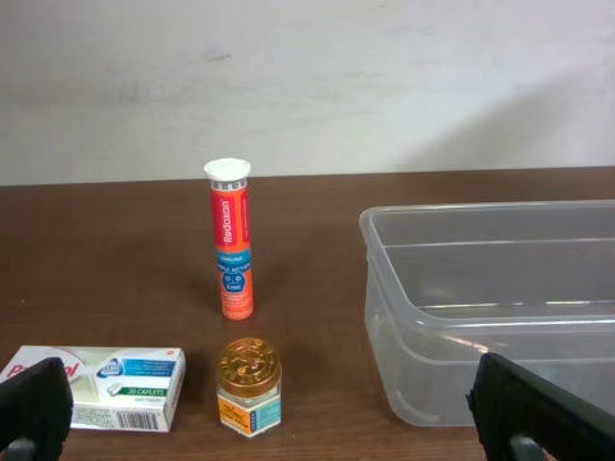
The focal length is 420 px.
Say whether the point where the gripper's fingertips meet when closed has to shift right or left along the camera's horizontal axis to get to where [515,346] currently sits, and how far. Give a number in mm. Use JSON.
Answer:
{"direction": "right", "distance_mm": 117}

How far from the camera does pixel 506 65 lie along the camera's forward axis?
589 mm

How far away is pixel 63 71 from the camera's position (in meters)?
0.52

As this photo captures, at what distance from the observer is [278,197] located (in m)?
0.56

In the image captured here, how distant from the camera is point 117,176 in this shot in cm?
59.5

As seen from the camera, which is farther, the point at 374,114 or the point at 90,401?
the point at 374,114

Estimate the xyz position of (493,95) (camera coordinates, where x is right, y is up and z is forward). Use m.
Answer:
(0.262, 0.191, 0.607)

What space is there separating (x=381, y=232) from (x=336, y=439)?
0.15 meters

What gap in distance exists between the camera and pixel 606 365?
0.789 ft

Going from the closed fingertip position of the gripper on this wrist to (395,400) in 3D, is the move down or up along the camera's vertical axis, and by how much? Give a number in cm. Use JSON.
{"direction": "down", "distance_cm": 7.6}

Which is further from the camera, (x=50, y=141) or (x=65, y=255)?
(x=50, y=141)

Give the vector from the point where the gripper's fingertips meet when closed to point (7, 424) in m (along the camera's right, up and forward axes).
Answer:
(-0.045, -0.001, -0.026)

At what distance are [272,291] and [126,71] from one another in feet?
1.20

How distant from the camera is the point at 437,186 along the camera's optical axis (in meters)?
0.61

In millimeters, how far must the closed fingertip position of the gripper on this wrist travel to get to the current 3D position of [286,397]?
209

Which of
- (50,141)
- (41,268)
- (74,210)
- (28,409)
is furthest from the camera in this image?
(50,141)

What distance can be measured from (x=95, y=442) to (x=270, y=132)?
44.7 cm

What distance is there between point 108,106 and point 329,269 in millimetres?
381

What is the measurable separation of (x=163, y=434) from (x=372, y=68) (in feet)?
1.64

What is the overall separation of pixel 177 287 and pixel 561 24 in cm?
59.2

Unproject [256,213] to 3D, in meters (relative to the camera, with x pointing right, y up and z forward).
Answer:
(-0.065, 0.022, 0.524)

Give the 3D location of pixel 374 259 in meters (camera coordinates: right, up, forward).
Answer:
(0.043, -0.019, 0.273)

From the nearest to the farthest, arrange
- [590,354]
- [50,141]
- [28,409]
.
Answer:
[28,409]
[590,354]
[50,141]

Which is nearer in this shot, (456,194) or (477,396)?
(477,396)

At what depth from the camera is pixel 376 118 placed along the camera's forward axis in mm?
602

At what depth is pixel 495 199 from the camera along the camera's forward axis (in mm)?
571

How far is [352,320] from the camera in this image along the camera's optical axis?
357 mm
